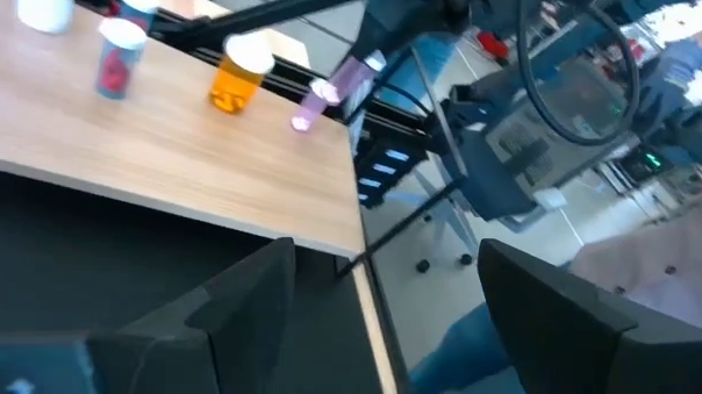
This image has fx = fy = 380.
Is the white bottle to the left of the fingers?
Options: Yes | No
Yes

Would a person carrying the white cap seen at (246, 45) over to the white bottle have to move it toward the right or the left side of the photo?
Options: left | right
left

